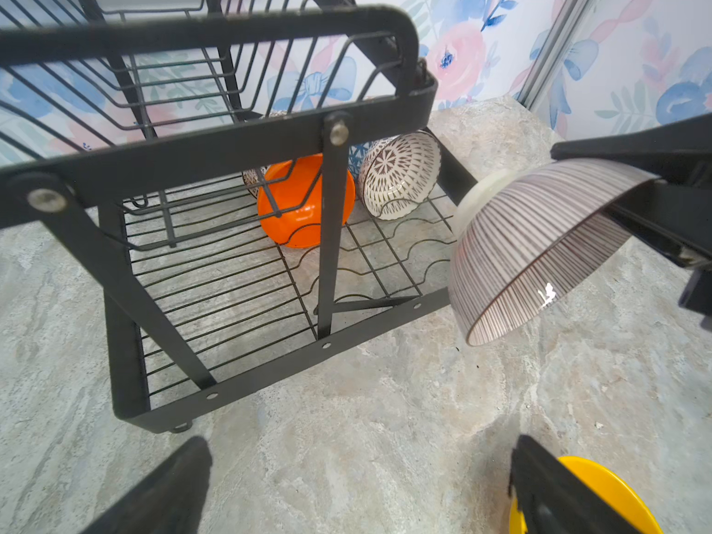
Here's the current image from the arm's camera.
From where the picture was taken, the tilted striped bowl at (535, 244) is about 12.4 cm away.
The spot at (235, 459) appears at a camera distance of 26.7 cm.
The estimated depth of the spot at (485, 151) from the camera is 55.8 cm.
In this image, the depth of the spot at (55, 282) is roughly 33.8 cm.
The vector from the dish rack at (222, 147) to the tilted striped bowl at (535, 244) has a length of 12.4 cm.
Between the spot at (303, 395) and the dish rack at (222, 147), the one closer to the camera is the dish rack at (222, 147).
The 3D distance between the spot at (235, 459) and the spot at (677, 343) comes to 52.3 cm.
